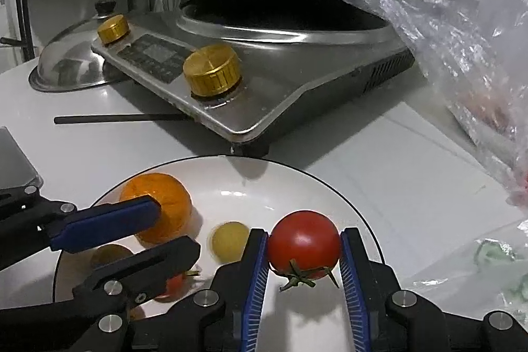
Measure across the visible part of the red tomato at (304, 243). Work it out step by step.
Actual size ≈ 2.3 cm
Edge pixels: (300, 271), (309, 210)
Size in the image = √((309 - 300)² + (271 - 210)²) = 62 px
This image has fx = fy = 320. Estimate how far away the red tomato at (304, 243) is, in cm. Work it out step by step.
Distance from the camera = focal length · actual size / size in the image = 320 · 2.3 / 62 = 11.9 cm
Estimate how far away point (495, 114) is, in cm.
27.9
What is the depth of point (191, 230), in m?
0.190
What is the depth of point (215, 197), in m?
0.213
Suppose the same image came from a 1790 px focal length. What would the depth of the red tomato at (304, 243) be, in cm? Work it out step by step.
Distance from the camera = focal length · actual size / size in the image = 1790 · 2.3 / 62 = 66.4 cm
